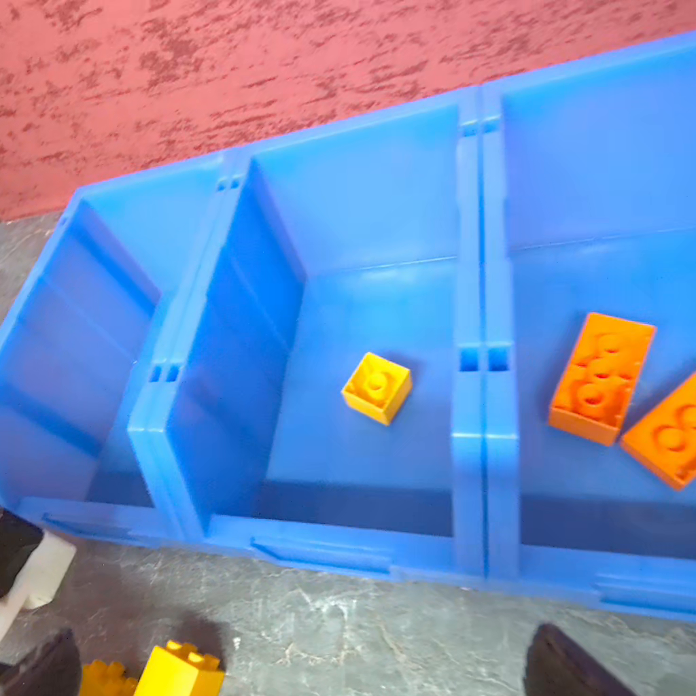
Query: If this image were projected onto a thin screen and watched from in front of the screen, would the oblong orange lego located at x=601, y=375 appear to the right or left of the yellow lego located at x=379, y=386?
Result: Right.
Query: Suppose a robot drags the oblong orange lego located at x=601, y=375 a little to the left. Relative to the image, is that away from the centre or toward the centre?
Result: Toward the centre.
